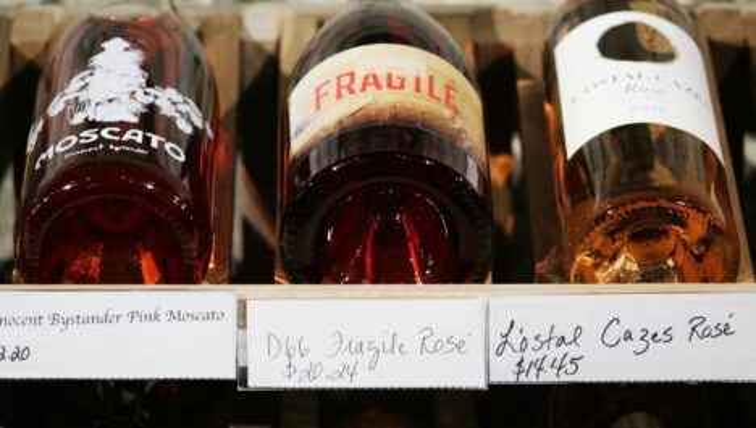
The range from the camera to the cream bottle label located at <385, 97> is 699 mm.
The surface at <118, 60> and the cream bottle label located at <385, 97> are 121 mm apart.
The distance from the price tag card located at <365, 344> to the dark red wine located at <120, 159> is 131 mm.
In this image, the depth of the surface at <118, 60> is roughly 734 mm.
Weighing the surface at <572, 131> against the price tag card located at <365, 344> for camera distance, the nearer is the price tag card located at <365, 344>.
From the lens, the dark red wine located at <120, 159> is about 685 mm away.
